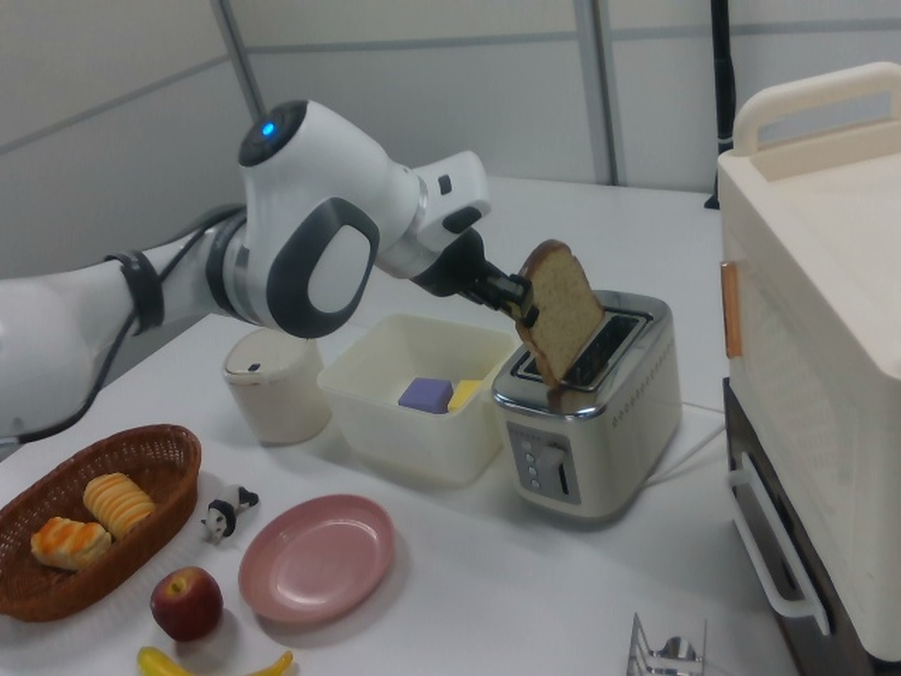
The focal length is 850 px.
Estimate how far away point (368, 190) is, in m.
0.68
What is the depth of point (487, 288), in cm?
80.5
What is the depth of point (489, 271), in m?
0.80
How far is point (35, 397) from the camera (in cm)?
52.2
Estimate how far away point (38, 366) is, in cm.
52.1
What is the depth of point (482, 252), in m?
0.79
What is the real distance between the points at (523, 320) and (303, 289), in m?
0.31
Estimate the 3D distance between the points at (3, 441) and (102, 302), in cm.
15.8
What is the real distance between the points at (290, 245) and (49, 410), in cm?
20.7
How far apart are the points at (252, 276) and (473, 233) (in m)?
0.23
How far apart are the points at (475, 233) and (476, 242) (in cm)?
1.2
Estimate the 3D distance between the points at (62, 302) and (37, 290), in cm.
1.7
